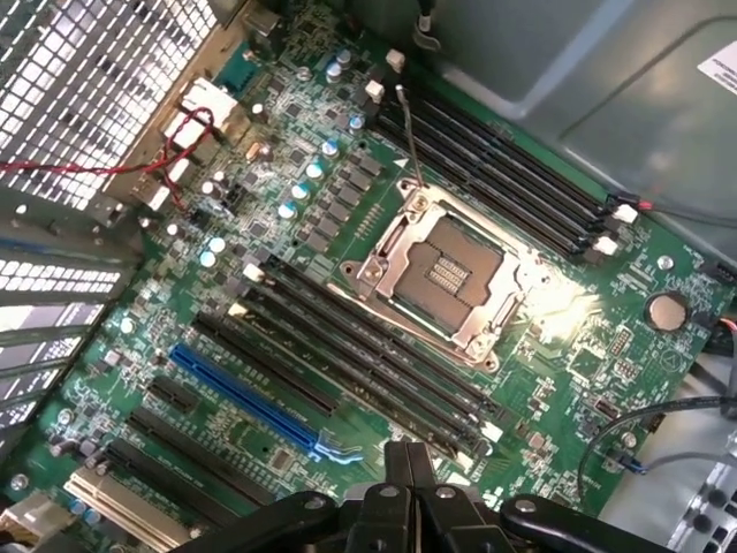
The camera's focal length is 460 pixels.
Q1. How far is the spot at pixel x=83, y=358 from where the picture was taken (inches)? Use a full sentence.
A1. In this image, the depth of the spot at pixel x=83, y=358 is roughly 9.7 inches.

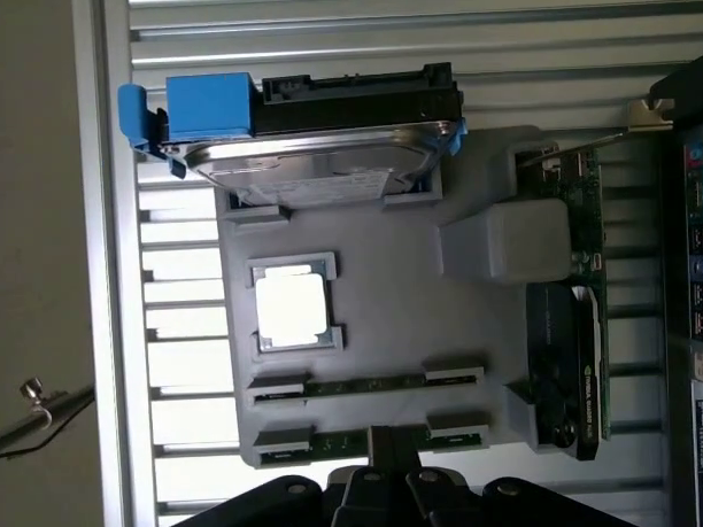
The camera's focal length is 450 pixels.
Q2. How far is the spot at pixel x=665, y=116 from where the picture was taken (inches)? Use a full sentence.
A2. In this image, the depth of the spot at pixel x=665, y=116 is roughly 7.0 inches.

